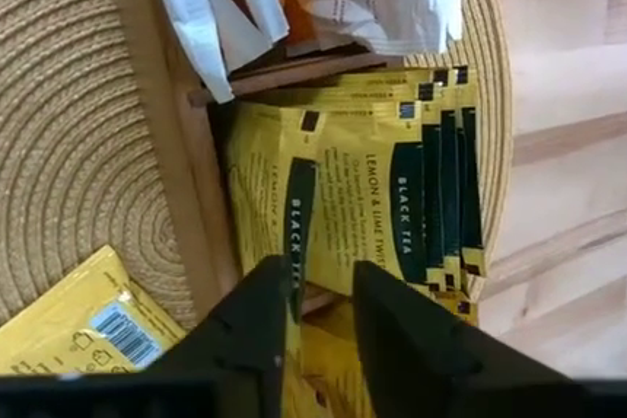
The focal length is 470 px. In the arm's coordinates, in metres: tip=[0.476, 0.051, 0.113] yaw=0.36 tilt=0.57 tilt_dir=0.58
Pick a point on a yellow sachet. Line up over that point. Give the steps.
Yellow sachet: pixel (95, 328)
Spot straight below the gripper: (242, 233)
Gap right in the picture ≈ -0.039 m
Gap up in the picture ≈ -0.043 m
Picture right, in the arm's axes = (cos(yaw), sin(yaw)) = (cos(0.36), sin(0.36)) = (0.936, 0.352)
Picture up, in the arm's axes = (-sin(yaw), cos(yaw)) = (-0.352, 0.936)
Move = gap right × picture right + gap up × picture up = -0.039 × (0.936, 0.352) + (-0.043) × (-0.352, 0.936) = (-0.021, -0.054) m
New position = tip + move = (0.476, 0.051) + (-0.021, -0.054) = (0.455, -0.003) m
Length of the move = √((-0.021)² + (-0.054)²) = 0.058 m
Already lined up (within 0.02 m)? 0.058 ≥ 0.02, so no
